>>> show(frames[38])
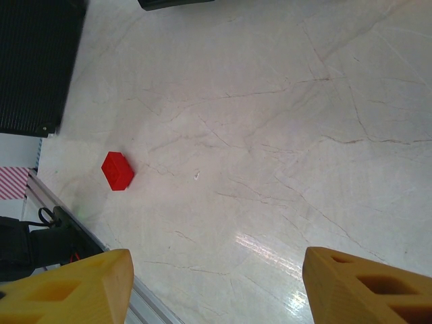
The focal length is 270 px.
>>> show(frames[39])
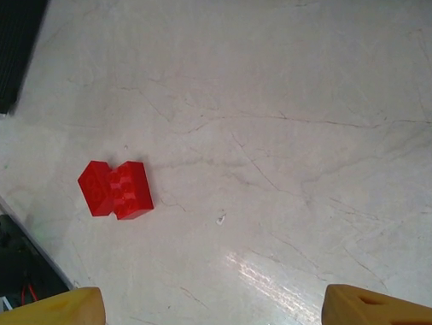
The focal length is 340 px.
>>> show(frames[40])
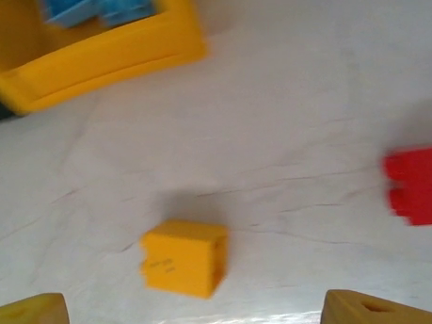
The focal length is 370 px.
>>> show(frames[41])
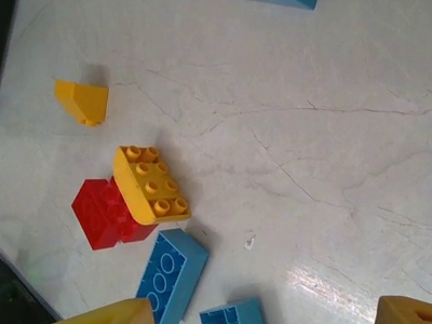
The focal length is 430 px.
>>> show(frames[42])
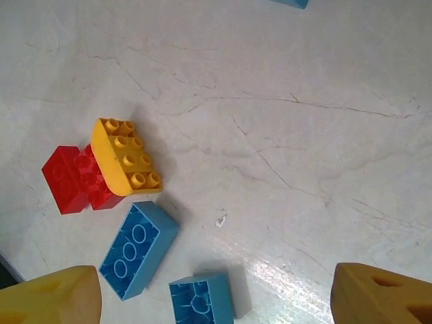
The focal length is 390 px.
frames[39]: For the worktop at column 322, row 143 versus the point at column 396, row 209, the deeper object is the worktop at column 322, row 143.
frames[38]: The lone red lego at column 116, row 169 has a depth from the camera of 36.0 centimetres.
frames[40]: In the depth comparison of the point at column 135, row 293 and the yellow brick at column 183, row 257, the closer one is the yellow brick at column 183, row 257.
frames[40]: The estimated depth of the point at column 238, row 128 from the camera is 20.9 centimetres.
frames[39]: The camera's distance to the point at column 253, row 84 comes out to 26.0 centimetres.
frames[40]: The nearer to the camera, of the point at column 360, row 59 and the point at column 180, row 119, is the point at column 360, row 59.
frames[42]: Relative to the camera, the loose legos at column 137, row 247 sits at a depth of 27.6 centimetres.
